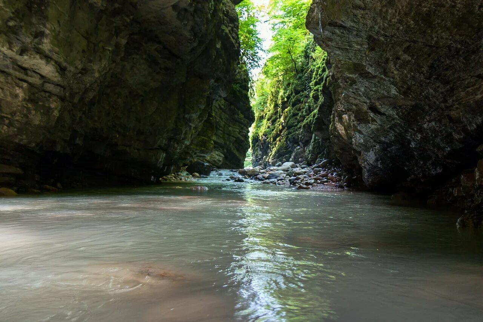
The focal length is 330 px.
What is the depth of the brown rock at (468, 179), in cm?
407.0
